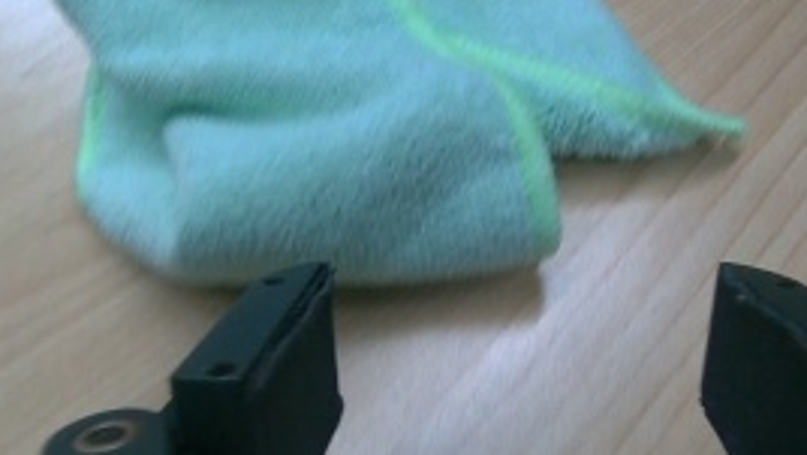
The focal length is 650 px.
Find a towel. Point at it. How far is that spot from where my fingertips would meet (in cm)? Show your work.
Where the fingertips would meet: pixel (541, 357), depth ≈ 11.2 cm
Towel: pixel (338, 103), depth ≈ 15.5 cm
Forward = object depth - fingertip depth = 15.5 - 11.2 = 4.3 cm
Right of the fingertips ≈ -4.4 cm
Down from the fingertips ≈ -5.8 cm
Straight-line distance = √(forward² + right² + down²) = √(4.3² + (-4.4)² + (-5.8)²) = 8.5 cm
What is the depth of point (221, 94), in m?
0.159
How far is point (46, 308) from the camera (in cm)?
15.4
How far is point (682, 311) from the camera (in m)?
0.159
